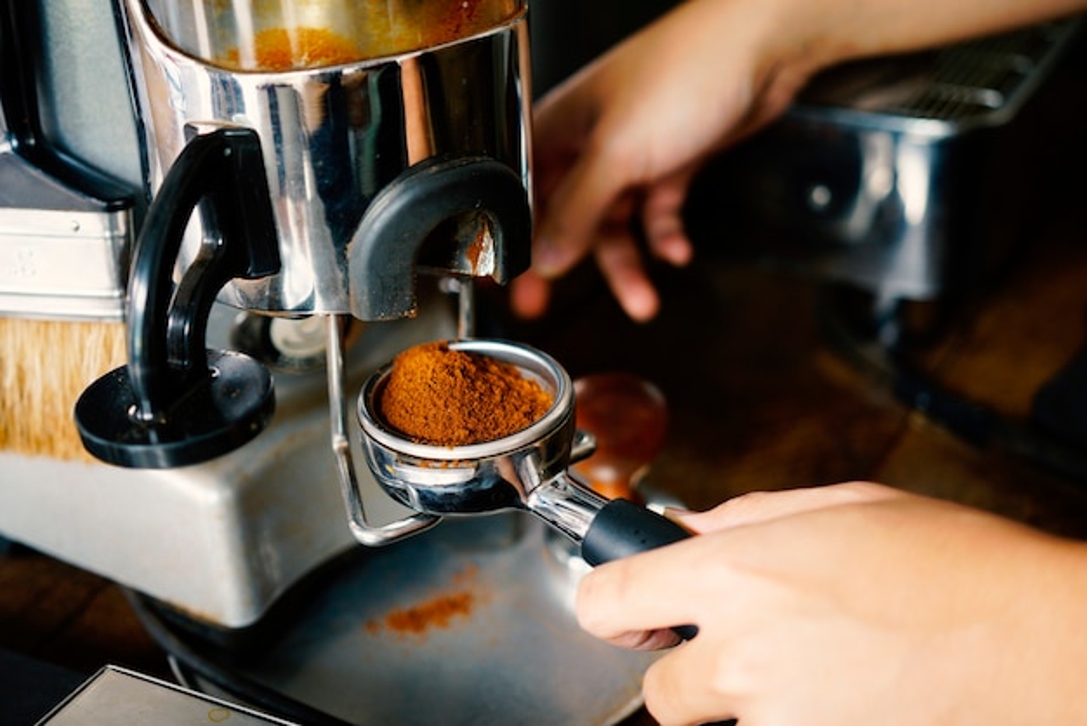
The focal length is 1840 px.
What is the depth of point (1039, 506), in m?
0.855
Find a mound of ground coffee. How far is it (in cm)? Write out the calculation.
Position in the image: (459, 396)
Opposite edges: (382, 391), (551, 403)
Apparent size = √((551 - 382)² + (403 - 391)²) = 169 px
Real size ≈ 5.7 cm
Depth = focal length · real size / apparent size = 1840 · 5.7 / 169 = 62.1 cm
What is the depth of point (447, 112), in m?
0.601
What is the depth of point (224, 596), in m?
0.693
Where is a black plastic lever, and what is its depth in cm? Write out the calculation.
Position in the image: (176, 318)
Opposite edges: (151, 468), (231, 127)
Apparent size = √((231 - 151)² + (468 - 127)²) = 350 px
Real size ≈ 11.3 cm
Depth = focal length · real size / apparent size = 1840 · 11.3 / 350 = 59.4 cm
